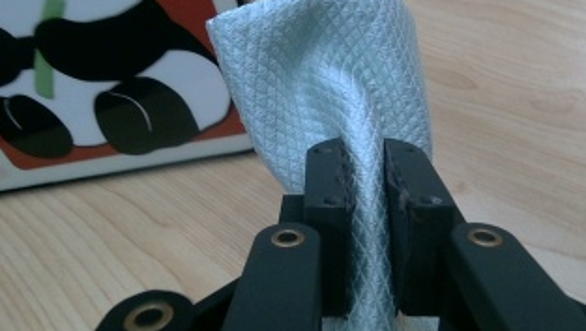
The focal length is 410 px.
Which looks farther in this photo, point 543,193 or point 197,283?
point 197,283

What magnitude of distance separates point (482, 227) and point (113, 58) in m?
0.183

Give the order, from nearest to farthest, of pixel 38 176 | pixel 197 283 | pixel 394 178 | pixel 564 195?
pixel 394 178 < pixel 564 195 < pixel 197 283 < pixel 38 176

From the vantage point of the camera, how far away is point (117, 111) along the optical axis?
0.705 feet

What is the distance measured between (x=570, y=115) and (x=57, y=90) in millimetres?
253

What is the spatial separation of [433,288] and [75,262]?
207mm

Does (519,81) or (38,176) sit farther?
(38,176)

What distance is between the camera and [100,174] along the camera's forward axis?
253mm

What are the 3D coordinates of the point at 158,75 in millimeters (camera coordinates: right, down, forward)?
(-65, -44, 201)

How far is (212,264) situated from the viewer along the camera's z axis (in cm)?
20.4

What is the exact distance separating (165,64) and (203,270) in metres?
0.101

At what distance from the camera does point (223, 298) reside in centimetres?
6.9

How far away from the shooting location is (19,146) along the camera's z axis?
23.1 cm

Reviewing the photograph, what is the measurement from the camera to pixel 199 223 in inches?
8.57

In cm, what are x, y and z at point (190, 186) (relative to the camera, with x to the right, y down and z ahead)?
(-5.6, 1.1, 23.1)

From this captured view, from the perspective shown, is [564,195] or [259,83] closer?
[259,83]

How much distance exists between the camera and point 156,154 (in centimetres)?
23.2

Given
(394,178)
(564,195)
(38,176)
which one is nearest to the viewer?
(394,178)

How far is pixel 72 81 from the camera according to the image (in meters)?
0.204

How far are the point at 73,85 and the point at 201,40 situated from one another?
6.9 cm

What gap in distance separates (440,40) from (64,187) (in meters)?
0.241

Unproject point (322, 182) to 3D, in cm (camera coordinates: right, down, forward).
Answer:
(0.6, 0.3, 8.2)

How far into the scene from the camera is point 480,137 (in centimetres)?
19.7
